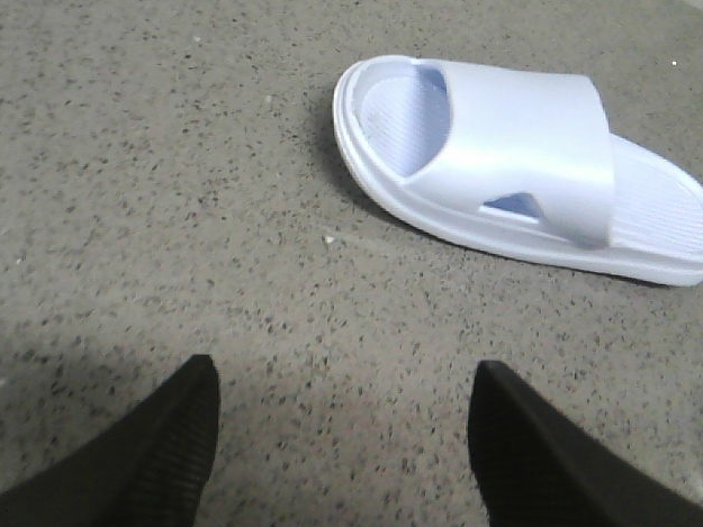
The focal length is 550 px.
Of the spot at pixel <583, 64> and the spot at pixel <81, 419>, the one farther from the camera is the spot at pixel <583, 64>.
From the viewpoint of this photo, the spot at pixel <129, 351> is 189 millimetres away.
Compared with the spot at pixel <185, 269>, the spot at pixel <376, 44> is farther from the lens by 102 millimetres.
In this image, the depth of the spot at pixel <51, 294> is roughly 187 millimetres.
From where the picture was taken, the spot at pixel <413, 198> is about 240 millimetres away.
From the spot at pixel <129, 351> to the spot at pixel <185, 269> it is 36 millimetres.
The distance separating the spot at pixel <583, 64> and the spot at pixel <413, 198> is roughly 235 millimetres.
